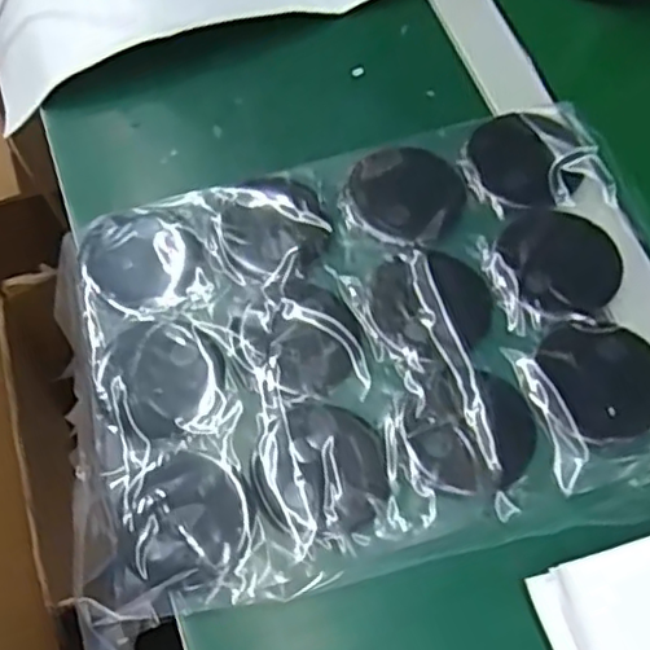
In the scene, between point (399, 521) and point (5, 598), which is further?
point (5, 598)

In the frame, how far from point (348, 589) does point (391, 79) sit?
1.210ft

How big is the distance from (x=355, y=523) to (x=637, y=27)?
0.451 metres

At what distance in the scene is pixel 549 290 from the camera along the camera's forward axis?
0.482m

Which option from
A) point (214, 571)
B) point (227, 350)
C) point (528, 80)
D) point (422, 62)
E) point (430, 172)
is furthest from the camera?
point (528, 80)

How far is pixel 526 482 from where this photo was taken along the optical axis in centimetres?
42.0

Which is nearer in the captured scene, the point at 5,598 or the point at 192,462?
the point at 192,462

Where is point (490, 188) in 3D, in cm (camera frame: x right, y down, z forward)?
(10.5, -8.5, 52.5)

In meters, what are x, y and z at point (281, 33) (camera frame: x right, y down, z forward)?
(-0.034, -0.209, 0.599)

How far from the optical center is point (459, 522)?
0.408m

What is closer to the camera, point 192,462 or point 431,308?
point 192,462

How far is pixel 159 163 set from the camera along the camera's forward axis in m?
0.537

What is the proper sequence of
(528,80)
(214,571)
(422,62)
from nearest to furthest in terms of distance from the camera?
(214,571) → (422,62) → (528,80)

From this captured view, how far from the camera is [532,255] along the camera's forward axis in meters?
0.495

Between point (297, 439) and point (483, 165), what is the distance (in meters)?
0.232

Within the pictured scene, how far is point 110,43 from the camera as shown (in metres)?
0.556

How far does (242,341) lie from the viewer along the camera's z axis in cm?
45.3

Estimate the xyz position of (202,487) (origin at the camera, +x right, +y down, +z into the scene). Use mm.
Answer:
(-67, 89, 400)

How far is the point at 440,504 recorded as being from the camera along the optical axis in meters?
0.410

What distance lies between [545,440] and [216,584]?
0.654 feet

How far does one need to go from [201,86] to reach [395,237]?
19.2cm

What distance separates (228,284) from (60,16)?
26.1cm

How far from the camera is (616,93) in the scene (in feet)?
2.152
